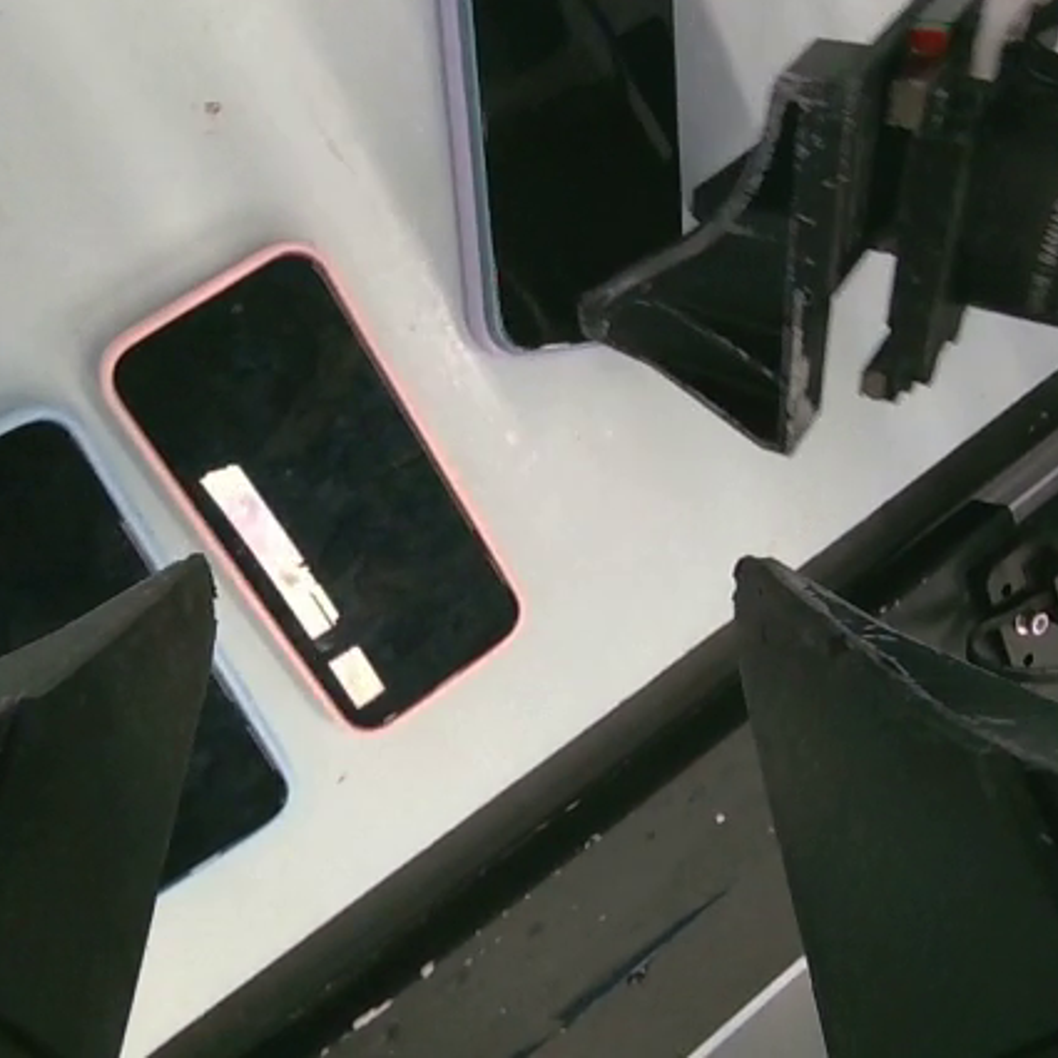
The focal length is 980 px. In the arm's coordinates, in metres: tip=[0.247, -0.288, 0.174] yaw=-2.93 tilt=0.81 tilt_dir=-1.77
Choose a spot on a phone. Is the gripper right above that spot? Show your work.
Phone: at (255, 392)
Going straight down, the gripper lands at: (278, 457)
Error right in the picture ≈ -0.006 m
Error up in the picture ≈ 0.020 m
Picture right, in the arm's axes = (cos(yaw), sin(yaw)) = (cos(-2.93), sin(-2.93)) = (-0.978, -0.210)
Picture up, in the arm's axes = (-sin(yaw), cos(yaw)) = (0.210, -0.978)
Move = error right × picture right + error up × picture up = -0.006 × (-0.978, -0.210) + 0.020 × (0.210, -0.978) = (0.010, -0.018) m
New position = tip + move = (0.247, -0.288) + (0.010, -0.018) = (0.257, -0.306) m
Length of the move = √(0.010² + (-0.018)²) = 0.021 m
Lined up (within 0.02 m)? 0.021 ≥ 0.02, so no
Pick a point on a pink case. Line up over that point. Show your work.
Pink case: at (260, 260)
Going straight down, the gripper lands at: (278, 457)
Error right in the picture ≈ -0.003 m
Error up in the picture ≈ 0.058 m
Picture right, in the arm's axes = (cos(yaw), sin(yaw)) = (cos(-2.93), sin(-2.93)) = (-0.978, -0.210)
Picture up, in the arm's axes = (-sin(yaw), cos(yaw)) = (0.210, -0.978)
Move = error right × picture right + error up × picture up = -0.003 × (-0.978, -0.210) + 0.058 × (0.210, -0.978) = (0.015, -0.056) m
New position = tip + move = (0.247, -0.288) + (0.015, -0.056) = (0.262, -0.344) m
Length of the move = √(0.015² + (-0.056)²) = 0.058 m
Lined up already (within 0.02 m)? 0.058 ≥ 0.02, so no
